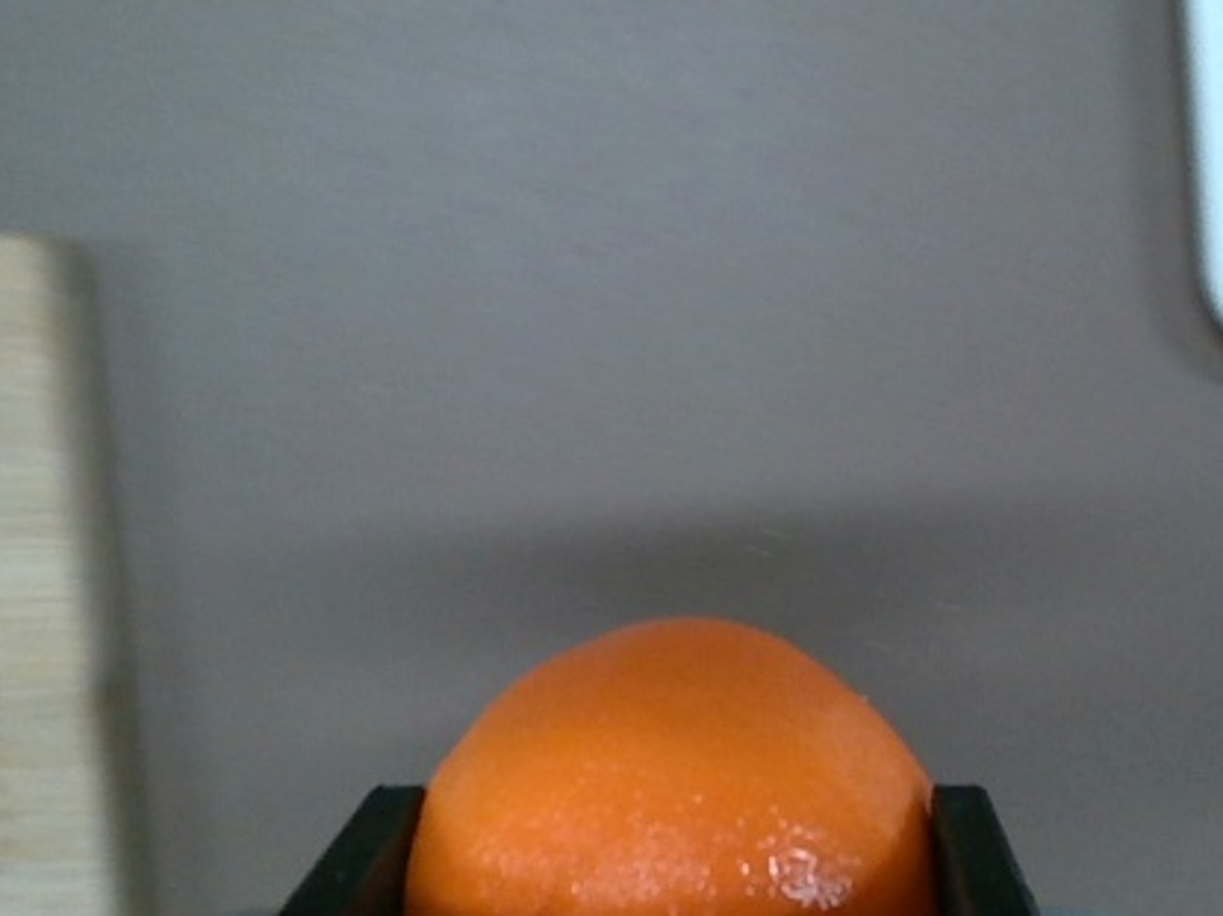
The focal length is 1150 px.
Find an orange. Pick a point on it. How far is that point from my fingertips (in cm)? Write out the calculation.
Where the fingertips would meet: pixel (677, 833), depth ~ 16.4 cm
Orange: pixel (670, 882), depth ~ 12.7 cm
Forward = object depth - fingertip depth = 12.7 - 16.4 = -3.7 cm
Right of the fingertips ~ 0.1 cm
Down from the fingertips ~ -0.8 cm
Straight-line distance = sqrt(forward**2 + right**2 + down**2) = sqrt((-3.7)**2 + 0.1**2 + (-0.8)**2) = 3.8 cm
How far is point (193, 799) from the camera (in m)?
0.293
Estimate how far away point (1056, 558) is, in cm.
31.4
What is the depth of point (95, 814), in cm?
27.9
